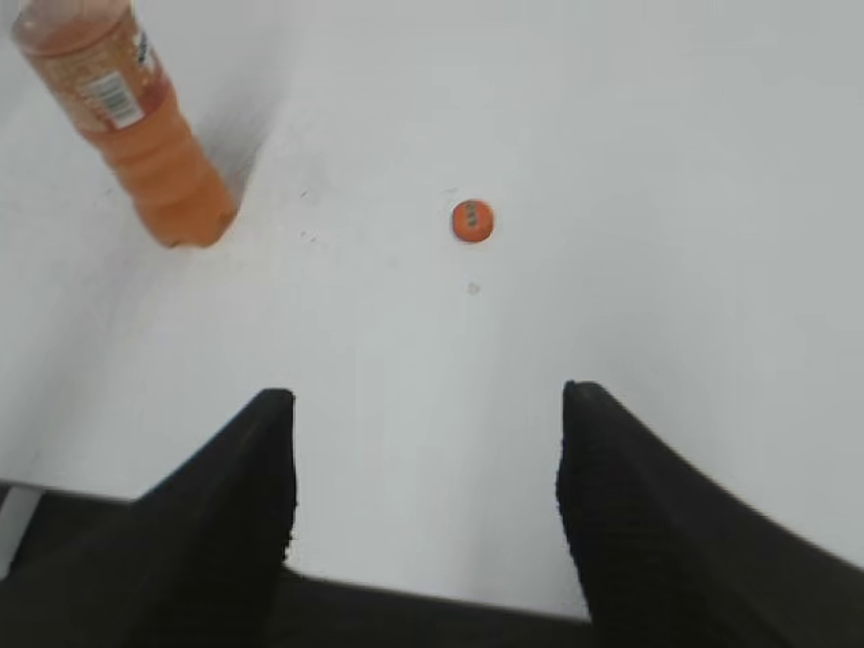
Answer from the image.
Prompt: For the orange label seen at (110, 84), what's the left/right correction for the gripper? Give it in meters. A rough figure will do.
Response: left 0.17 m

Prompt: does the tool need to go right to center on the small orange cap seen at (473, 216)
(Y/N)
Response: Y

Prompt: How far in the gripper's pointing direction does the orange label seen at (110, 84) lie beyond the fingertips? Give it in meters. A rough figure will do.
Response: ~0.28 m

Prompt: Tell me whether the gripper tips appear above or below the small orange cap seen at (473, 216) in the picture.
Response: below

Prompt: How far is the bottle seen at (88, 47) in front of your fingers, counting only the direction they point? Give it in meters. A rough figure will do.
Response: ~0.26 m

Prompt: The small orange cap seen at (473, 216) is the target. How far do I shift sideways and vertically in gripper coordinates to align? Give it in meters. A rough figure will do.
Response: right 0.04 m and down 0.06 m

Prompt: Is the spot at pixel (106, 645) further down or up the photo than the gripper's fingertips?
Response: down

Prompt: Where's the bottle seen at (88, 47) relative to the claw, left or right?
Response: left

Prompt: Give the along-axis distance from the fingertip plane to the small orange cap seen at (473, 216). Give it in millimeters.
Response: ~340 mm

